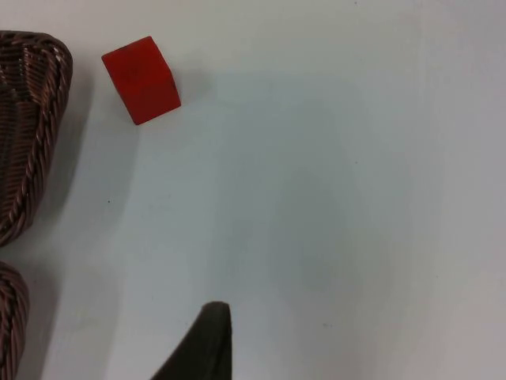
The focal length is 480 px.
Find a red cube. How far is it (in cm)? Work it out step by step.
Pixel: (142, 80)
Edge pixels: (118, 92), (168, 68)
Apparent span = √((168 − 118)² + (92 − 68)²) = 55 px
True span ≈ 4.9 cm
Depth = focal length × true span ÷ apparent span = 480 × 4.9 ÷ 55 = 42.8 cm
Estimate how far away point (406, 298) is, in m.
0.394
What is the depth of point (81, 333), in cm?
38.8
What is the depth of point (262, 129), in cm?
45.8
